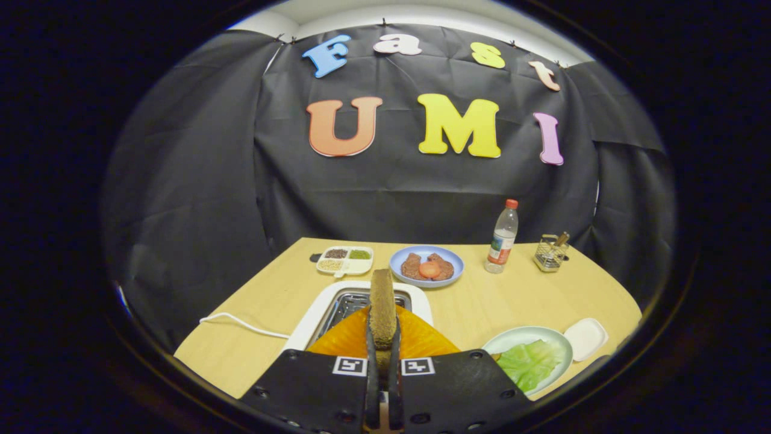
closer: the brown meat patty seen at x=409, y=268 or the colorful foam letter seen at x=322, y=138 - the brown meat patty
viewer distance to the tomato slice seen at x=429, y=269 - 49 centimeters
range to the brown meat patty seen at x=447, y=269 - 50 centimeters
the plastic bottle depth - 45 centimeters
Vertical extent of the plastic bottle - 23 centimeters
